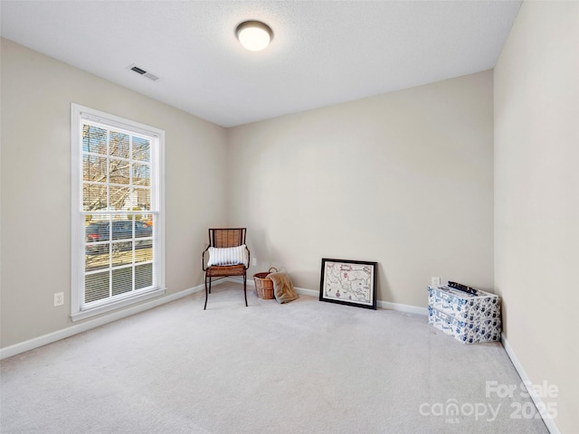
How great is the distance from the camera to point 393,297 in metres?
3.11

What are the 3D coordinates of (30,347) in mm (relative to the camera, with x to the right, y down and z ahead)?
(-2210, 1115, 2240)

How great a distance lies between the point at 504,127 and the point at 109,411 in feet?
11.6

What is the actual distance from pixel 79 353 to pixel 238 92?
2.99m

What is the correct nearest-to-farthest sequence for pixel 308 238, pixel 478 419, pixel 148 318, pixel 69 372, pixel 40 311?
1. pixel 478 419
2. pixel 69 372
3. pixel 40 311
4. pixel 148 318
5. pixel 308 238

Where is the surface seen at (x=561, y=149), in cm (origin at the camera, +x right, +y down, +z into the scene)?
(137, -34, 133)

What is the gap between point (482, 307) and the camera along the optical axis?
2.27 metres

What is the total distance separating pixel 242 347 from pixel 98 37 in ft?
9.27

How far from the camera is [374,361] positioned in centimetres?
205

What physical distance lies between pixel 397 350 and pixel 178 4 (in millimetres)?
3085

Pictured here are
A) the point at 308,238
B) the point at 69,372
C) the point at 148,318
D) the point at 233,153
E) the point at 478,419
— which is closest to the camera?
the point at 478,419

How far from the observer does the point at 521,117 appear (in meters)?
1.85

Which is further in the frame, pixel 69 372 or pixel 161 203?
pixel 161 203

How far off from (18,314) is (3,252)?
0.53 m

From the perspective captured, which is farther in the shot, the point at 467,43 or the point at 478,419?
the point at 467,43

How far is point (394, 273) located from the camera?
310cm

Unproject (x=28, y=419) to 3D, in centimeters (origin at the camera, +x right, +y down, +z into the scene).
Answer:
(-150, 116, 151)

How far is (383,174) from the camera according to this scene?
3154mm

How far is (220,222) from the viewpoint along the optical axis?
4297 mm

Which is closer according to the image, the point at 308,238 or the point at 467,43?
the point at 467,43

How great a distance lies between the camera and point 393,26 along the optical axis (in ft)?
6.57

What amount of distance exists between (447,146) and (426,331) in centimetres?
191

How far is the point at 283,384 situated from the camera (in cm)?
179
